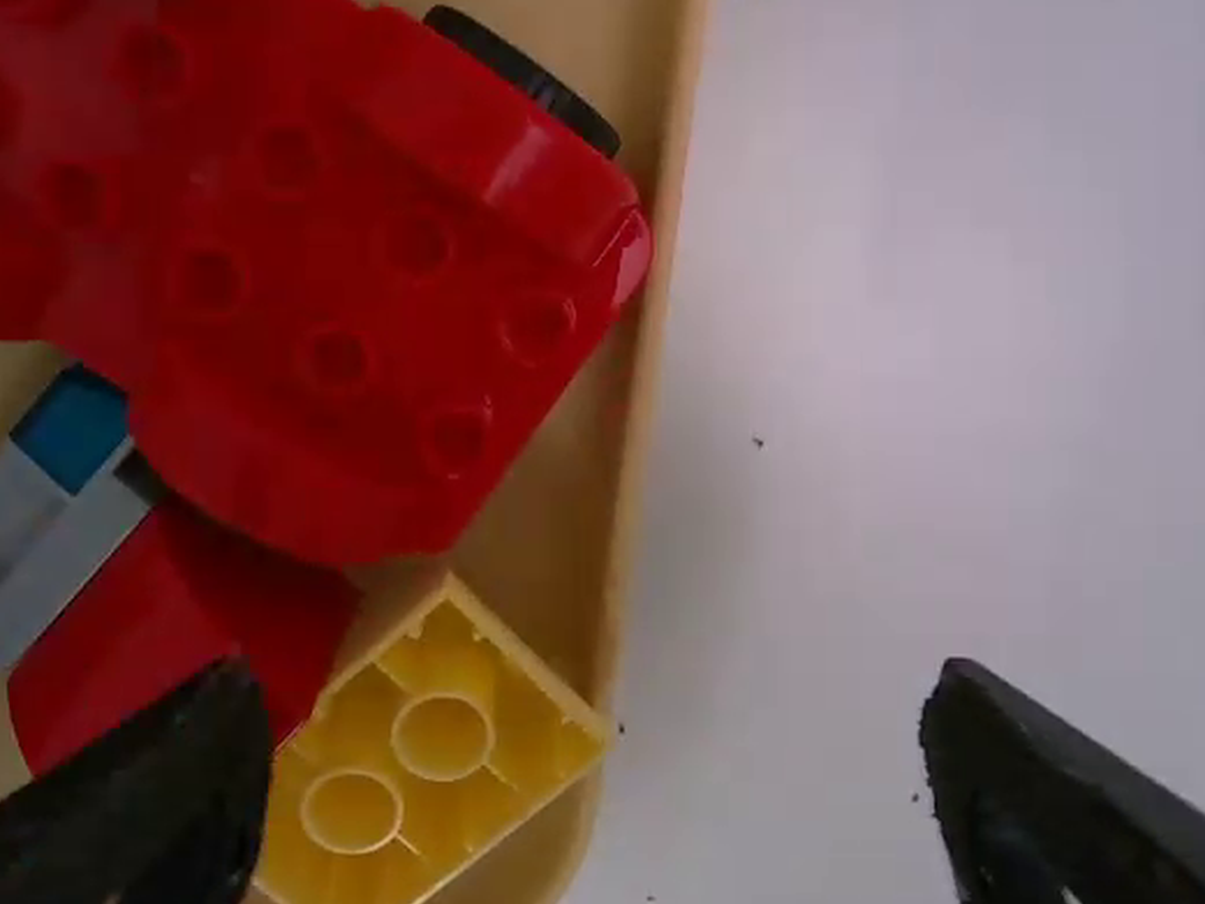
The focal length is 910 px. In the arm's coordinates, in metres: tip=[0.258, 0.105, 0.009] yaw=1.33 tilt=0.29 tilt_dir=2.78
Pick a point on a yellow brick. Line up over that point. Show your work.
Yellow brick: pixel (431, 750)
Spot straight below the gripper: (579, 576)
Offset right in the picture ≈ -0.019 m
Offset up in the picture ≈ -0.015 m
Picture right, in the arm's axes = (cos(yaw), sin(yaw)) = (cos(1.33), sin(1.33)) = (0.238, 0.971)
Picture up, in the arm's axes = (-sin(yaw), cos(yaw)) = (-0.971, 0.238)
Move = offset right · picture right + offset up · picture up = -0.019 · (0.238, 0.971) + (-0.015) · (-0.971, 0.238) = (0.010, -0.022) m
Goal = tip + move = (0.258, 0.105) + (0.010, -0.022) = (0.268, 0.083) m
Distance to move = √(0.010² + (-0.022)²) = 0.024 m
Lined up already (within 0.02 m)? 0.024 ≥ 0.02, so no
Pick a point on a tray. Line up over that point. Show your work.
Tray: pixel (662, 248)
Spot straight below the gripper: (579, 576)
Offset right in the picture ≈ 0.011 m
Offset up in the picture ≈ 0.048 m
Picture right, in the arm's axes = (cos(yaw), sin(yaw)) = (cos(1.33), sin(1.33)) = (0.238, 0.971)
Picture up, in the arm's axes = (-sin(yaw), cos(yaw)) = (-0.971, 0.238)
Move = offset right · picture right + offset up · picture up = 0.011 · (0.238, 0.971) + 0.048 · (-0.971, 0.238) = (-0.044, 0.022) m
Goal = tip + move = (0.258, 0.105) + (-0.044, 0.022) = (0.214, 0.127) m
Distance to move = √((-0.044)² + 0.022²) = 0.049 m
Lined up already (within 0.02 m)? 0.049 ≥ 0.02, so no
